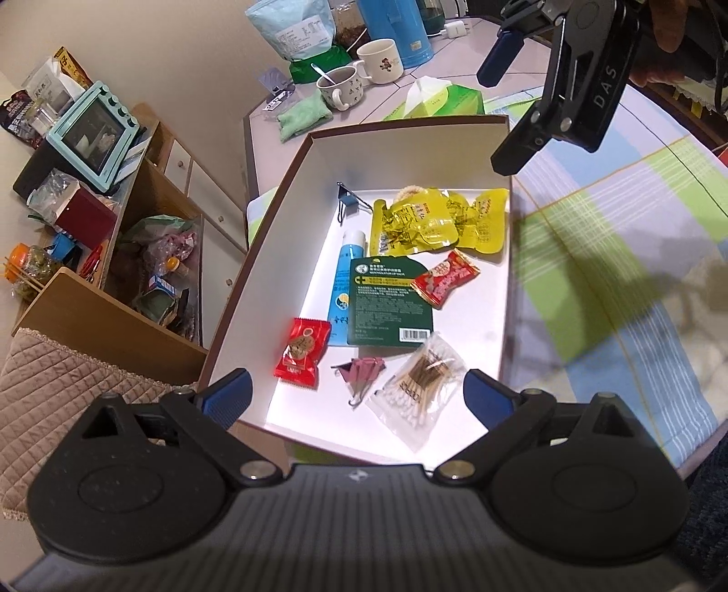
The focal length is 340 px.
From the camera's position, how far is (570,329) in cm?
28.9

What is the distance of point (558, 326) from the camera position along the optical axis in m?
0.296

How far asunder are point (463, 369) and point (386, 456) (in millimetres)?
112

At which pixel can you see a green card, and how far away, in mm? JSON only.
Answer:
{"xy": [392, 301], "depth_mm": 353}

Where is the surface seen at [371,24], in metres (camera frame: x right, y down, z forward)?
(0.029, -0.564, 0.559)

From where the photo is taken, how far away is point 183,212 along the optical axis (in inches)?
44.75

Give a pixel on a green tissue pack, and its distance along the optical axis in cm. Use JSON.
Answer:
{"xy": [445, 97], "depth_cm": 42.3}

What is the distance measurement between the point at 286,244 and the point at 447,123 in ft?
0.744

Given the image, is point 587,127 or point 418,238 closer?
point 587,127

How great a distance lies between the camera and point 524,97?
0.464m

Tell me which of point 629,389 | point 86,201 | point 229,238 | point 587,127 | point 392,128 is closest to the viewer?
point 587,127

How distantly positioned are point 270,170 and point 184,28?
89.2cm

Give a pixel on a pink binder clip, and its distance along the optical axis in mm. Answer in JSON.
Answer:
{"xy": [360, 373], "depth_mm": 320}

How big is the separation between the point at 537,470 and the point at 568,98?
14.4 cm

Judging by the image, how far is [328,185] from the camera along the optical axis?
45.1 centimetres

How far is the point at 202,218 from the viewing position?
1183 mm

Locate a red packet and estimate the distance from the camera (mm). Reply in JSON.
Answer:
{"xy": [303, 352], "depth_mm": 361}

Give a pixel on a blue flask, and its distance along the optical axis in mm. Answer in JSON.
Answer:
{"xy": [392, 27], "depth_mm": 547}

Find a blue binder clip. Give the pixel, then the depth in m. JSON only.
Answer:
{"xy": [350, 197], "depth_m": 0.442}

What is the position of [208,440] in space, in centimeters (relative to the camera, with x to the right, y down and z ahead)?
(-3.4, 3.5, 6.7)

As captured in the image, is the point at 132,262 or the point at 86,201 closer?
the point at 86,201

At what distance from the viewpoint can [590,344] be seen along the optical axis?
275 millimetres

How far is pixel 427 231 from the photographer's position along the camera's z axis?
385 mm
